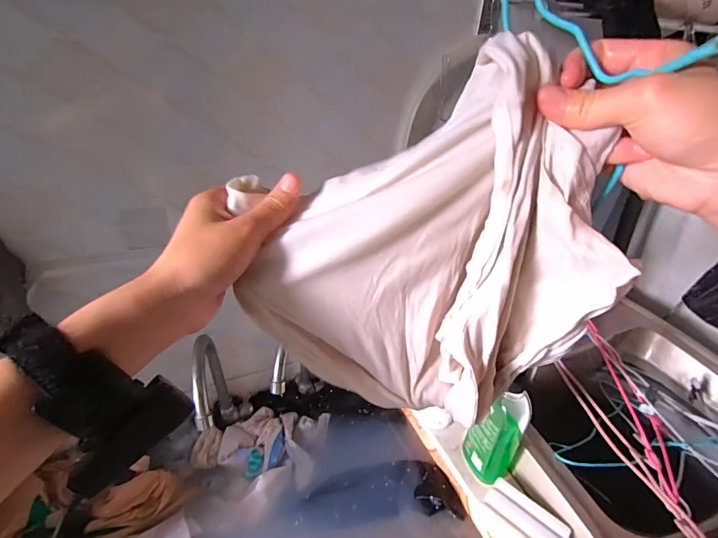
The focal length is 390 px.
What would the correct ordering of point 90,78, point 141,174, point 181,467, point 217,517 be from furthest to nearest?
point 181,467, point 217,517, point 141,174, point 90,78

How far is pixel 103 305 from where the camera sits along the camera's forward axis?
20.1 centimetres

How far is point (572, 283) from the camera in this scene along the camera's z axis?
9.71 inches

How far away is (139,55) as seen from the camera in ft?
1.514

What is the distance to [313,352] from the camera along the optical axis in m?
0.302

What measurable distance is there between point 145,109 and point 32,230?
20.4 cm

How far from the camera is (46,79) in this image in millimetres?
439

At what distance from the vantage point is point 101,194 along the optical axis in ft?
1.650

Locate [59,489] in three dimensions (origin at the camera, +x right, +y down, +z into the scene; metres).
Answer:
(-0.452, 0.332, 0.586)

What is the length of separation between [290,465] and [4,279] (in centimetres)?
50.3

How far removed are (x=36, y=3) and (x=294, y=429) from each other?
0.699 meters

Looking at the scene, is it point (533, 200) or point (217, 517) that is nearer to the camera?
point (533, 200)

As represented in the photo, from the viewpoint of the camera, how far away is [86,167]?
0.488 meters

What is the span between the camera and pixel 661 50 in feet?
0.688

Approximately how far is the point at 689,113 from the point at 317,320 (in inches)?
9.40

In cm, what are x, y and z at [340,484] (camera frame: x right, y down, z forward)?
(-3.2, 37.4, 67.3)

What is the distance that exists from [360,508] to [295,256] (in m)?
0.554

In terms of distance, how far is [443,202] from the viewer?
0.799ft

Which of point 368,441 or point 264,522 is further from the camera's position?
point 368,441

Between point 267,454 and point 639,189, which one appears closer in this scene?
point 639,189

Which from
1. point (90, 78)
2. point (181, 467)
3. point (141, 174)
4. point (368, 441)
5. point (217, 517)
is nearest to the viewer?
point (90, 78)

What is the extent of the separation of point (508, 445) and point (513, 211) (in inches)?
18.27

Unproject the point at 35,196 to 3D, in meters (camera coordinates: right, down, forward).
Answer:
(-0.394, -0.088, 0.474)
